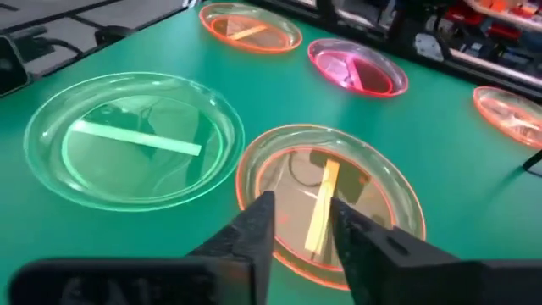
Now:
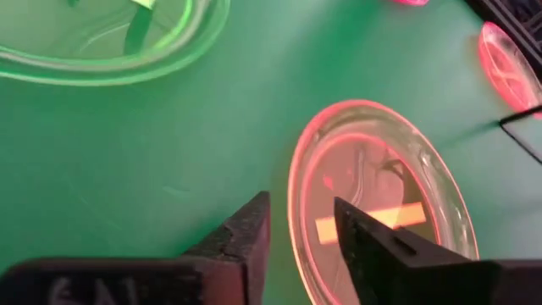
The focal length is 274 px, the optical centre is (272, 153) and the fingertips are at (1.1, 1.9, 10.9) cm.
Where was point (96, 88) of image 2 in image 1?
[168, 208]
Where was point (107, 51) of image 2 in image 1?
[173, 185]
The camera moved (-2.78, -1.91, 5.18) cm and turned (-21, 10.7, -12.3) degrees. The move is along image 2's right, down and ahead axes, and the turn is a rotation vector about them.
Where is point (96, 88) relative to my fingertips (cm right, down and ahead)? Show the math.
Same point in image 1: (168, 208)
Lens distortion: small, but the point shifts too little to triangulate reliably
Depth: about 11.8 cm
Right of the camera = (x - centre x) * depth / focal length = (96 - 272) * 11.8 / 274 = -7.6 cm
Down from the camera = (y - centre y) * depth / focal length = (88 - 153) * 11.8 / 274 = -2.8 cm
From the fingertips = (right, down, depth) - fingertips = (-7.6, -2.8, 11.8) - (1.1, 1.9, 10.9) = (-8.7, -4.7, 0.9) cm
Between the fingers? no
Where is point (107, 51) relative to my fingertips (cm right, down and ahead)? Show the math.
Same point in image 1: (173, 185)
Lens distortion: small
Corrected for the turn = (173, 185) rotated by (21, -10.7, 12.3) degrees = (111, 50)
Shift in x = 111 - 107 = 4 px, too small to triangulate
Depth: about 12.5 cm
Right of the camera = (x - centre x) * depth / focal length = (107 - 272) * 12.5 / 274 = -7.5 cm
Down from the camera = (y - centre y) * depth / focal length = (51 - 153) * 12.5 / 274 = -4.7 cm
From the fingertips = (right, down, depth) - fingertips = (-7.5, -4.7, 12.5) - (1.1, 1.9, 10.9) = (-8.6, -6.6, 1.6) cm
Between the fingers? no
